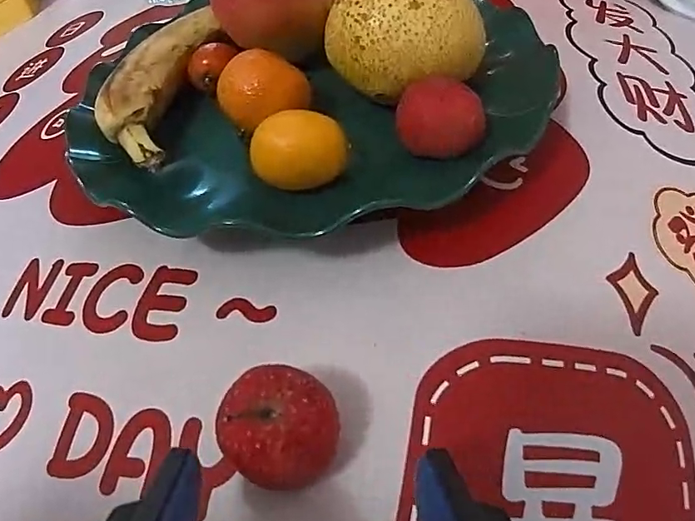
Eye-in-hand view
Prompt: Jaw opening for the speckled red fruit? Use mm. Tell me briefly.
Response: 31 mm wide.

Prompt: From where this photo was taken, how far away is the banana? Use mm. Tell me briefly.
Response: It's roughly 206 mm from the lens.

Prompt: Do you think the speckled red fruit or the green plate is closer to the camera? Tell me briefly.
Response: The closer one is the speckled red fruit.

